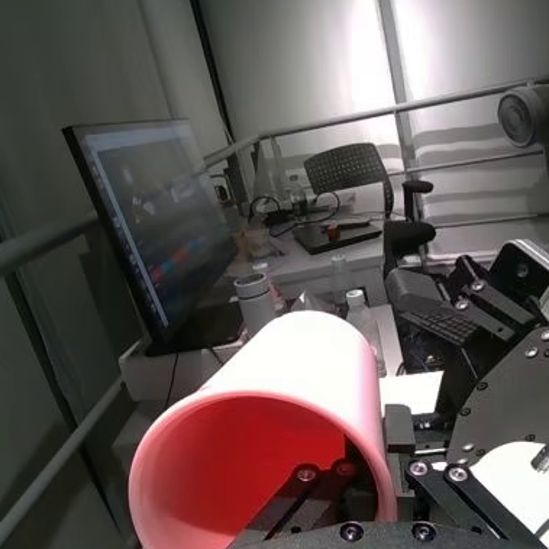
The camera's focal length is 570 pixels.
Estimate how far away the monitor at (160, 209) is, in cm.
105.7
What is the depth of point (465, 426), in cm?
26.4
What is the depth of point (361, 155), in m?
2.98
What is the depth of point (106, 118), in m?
1.77
